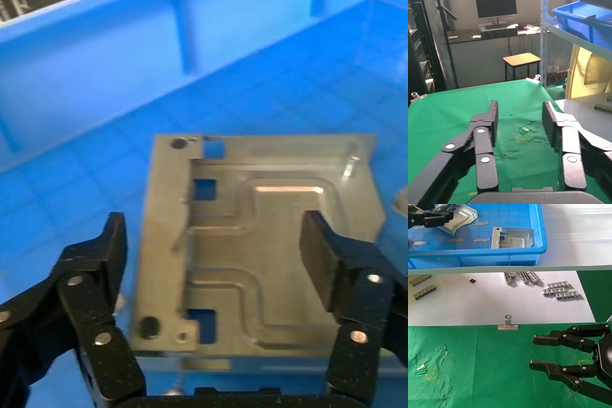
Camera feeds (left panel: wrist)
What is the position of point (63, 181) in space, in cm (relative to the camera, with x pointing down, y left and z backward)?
(-1.7, 10.9, -29.4)

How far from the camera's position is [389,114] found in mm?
320

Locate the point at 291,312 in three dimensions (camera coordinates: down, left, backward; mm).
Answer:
(58, -46, -206)

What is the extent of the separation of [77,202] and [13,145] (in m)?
0.076

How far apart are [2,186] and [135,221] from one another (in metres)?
0.119

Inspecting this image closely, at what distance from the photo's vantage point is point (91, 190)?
0.933 ft

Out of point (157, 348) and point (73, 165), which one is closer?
point (157, 348)

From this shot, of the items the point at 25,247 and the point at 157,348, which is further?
the point at 25,247

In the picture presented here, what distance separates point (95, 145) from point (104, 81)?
0.172ft

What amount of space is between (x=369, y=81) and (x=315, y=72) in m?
0.048

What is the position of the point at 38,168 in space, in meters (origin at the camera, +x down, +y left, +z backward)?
(-0.028, 0.134, -0.305)

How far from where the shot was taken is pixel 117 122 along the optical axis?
0.337 metres

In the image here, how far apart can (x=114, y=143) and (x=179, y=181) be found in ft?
0.364

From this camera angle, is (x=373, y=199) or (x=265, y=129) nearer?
(x=373, y=199)

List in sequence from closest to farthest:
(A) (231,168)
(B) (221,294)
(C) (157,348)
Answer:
1. (C) (157,348)
2. (B) (221,294)
3. (A) (231,168)

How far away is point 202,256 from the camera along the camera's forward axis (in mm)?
226

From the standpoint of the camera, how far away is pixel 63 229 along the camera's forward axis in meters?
0.261

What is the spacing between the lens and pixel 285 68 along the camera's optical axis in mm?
374

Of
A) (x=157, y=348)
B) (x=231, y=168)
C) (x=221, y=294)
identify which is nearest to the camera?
(x=157, y=348)

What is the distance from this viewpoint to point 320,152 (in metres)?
0.268

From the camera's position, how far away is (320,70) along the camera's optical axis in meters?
0.368

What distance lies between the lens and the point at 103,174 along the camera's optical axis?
295 millimetres

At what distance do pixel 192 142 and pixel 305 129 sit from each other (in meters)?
0.109
